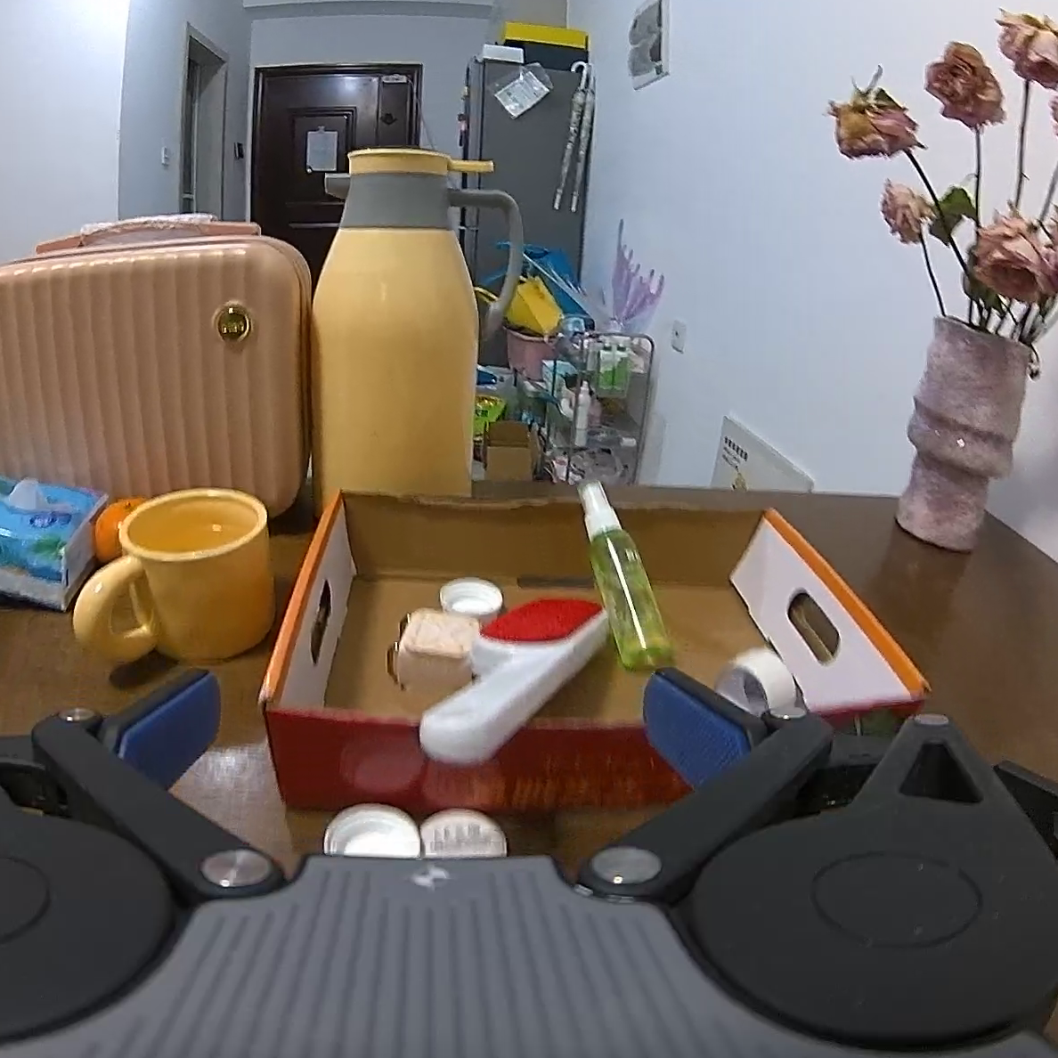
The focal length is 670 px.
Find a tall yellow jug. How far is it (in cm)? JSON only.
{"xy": [394, 304], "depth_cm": 48.0}
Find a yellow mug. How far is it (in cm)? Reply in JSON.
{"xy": [196, 577], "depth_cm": 36.4}
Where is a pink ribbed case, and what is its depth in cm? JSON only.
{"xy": [102, 376], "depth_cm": 47.2}
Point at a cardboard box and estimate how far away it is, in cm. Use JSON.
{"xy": [339, 722], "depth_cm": 25.9}
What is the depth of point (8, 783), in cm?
8.0
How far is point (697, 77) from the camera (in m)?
1.526
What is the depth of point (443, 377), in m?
0.515
